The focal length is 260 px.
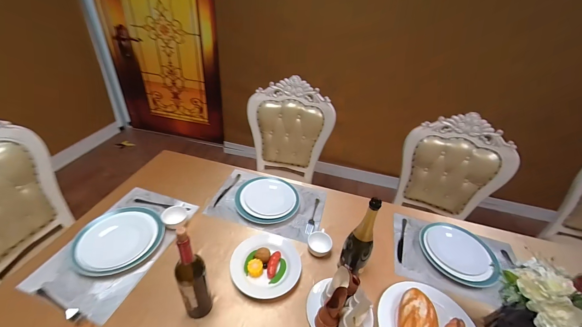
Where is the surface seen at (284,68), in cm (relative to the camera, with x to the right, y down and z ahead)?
(-5.4, -78.5, 211.3)

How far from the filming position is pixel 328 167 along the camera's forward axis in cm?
203.9

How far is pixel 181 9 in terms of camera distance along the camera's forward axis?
2122 mm

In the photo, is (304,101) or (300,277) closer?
(300,277)

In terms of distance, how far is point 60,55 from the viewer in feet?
6.688

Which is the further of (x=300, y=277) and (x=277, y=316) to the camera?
(x=300, y=277)

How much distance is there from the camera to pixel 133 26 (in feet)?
7.523

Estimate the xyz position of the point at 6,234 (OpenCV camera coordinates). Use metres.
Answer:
(-1.183, 0.296, 1.066)

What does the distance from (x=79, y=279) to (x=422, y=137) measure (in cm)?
160.7

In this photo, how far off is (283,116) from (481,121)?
42.38 inches

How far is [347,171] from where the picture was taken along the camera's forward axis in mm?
1987

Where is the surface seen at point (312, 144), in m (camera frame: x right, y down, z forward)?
(0.141, -0.125, 1.662)

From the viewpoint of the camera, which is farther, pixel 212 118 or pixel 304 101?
pixel 212 118

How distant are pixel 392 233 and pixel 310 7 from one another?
4.676ft

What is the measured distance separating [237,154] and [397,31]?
1877 mm

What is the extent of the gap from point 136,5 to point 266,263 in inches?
96.95

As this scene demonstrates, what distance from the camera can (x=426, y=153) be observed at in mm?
1471

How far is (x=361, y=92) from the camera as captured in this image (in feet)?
5.546

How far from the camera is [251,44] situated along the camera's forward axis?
2.072 metres

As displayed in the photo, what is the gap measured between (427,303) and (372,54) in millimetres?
1241

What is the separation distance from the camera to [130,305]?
2.411 feet

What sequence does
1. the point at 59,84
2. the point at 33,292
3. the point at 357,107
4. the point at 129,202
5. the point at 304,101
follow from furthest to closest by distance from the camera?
the point at 59,84, the point at 357,107, the point at 304,101, the point at 129,202, the point at 33,292

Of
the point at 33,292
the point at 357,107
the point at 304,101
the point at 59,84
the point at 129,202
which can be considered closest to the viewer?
the point at 33,292
